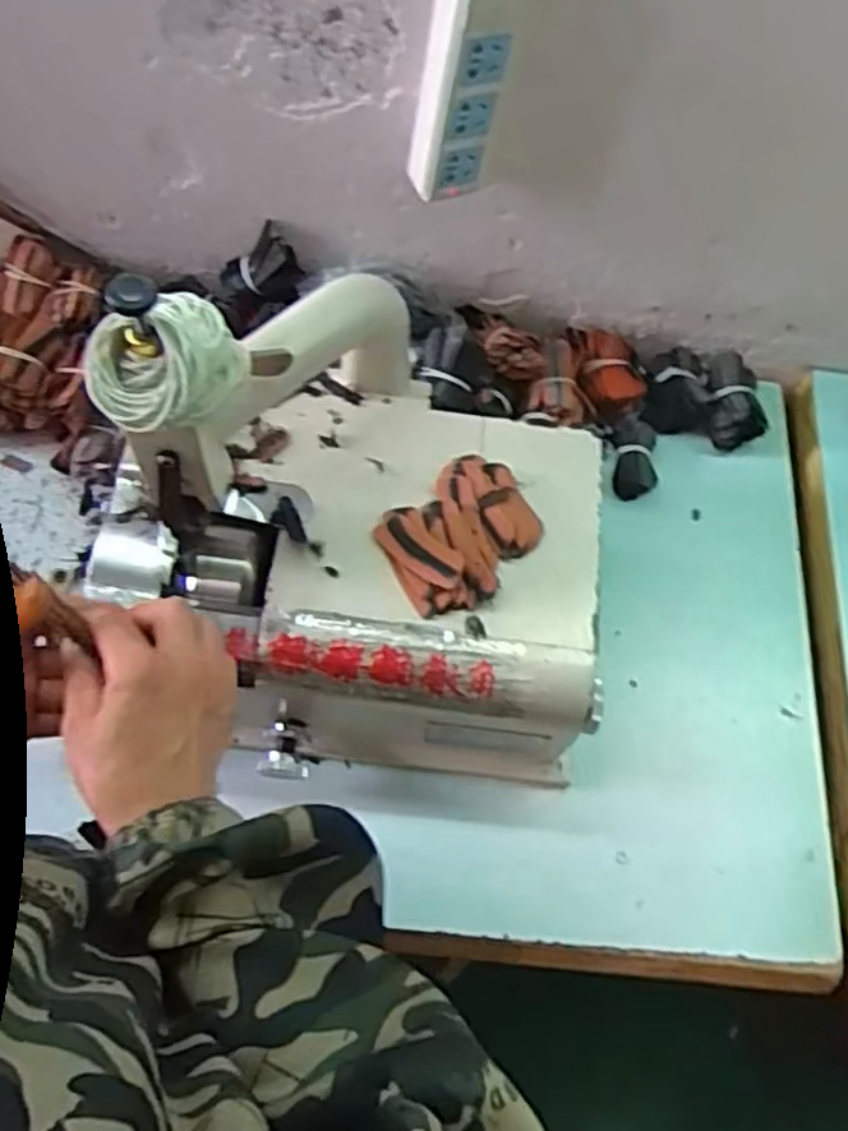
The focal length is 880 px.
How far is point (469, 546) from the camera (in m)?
0.599
